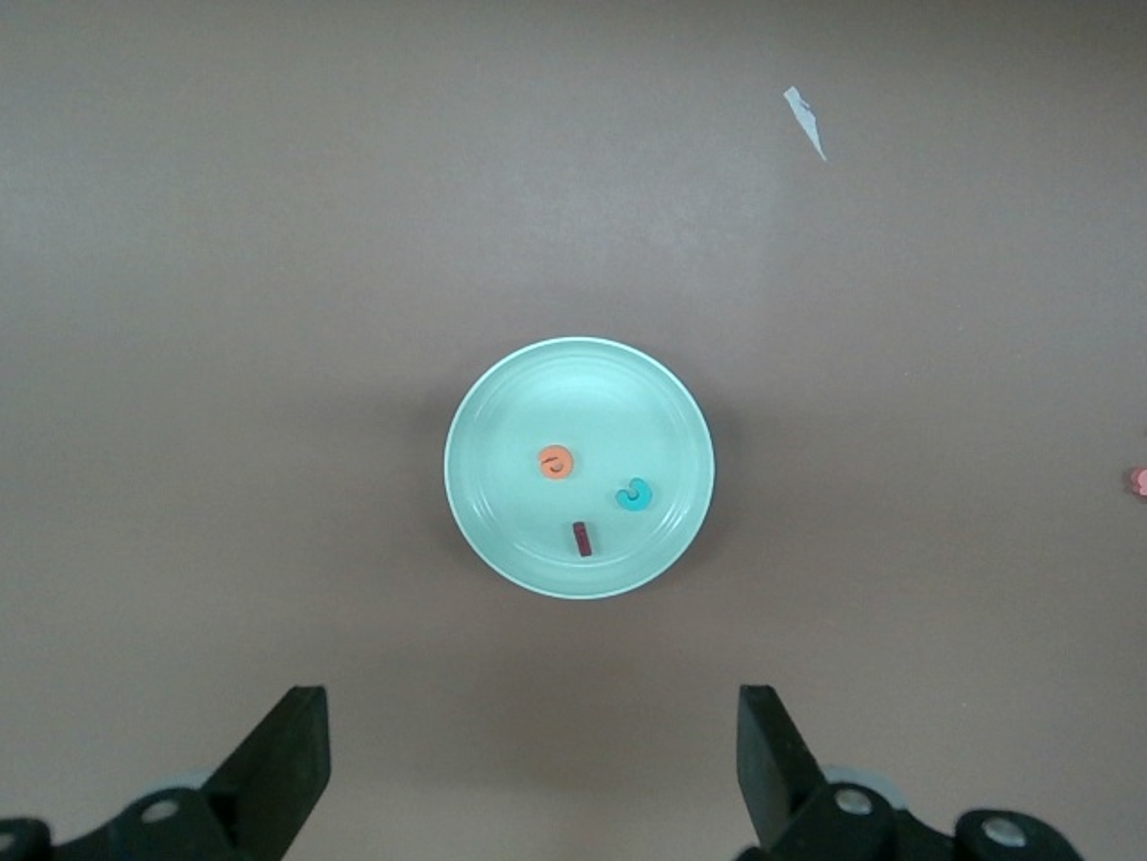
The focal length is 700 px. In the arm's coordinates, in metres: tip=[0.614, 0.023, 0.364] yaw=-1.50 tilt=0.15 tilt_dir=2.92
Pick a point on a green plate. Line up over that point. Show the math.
Green plate: at (586, 395)
Spot straight below the gripper: (585, 410)
Error right in the image ≈ 0.002 m
Error up in the image ≈ 0.012 m
Image right, in the arm's axes = (cos(yaw), sin(yaw)) = (cos(-1.50), sin(-1.50)) = (0.071, -0.997)
Image up, in the arm's axes = (-sin(yaw), cos(yaw)) = (0.997, 0.071)
Move = error right × image right + error up × image up = 0.002 × (0.071, -0.997) + 0.012 × (0.997, 0.071) = (0.012, -0.001) m
Target = tip + move = (0.614, 0.023) + (0.012, -0.001) = (0.626, 0.022) m
Distance to move = √(0.012² + (-0.001)²) = 0.012 m
Lined up before the move (within 0.02 m)? 0.012 < 0.02, so yes
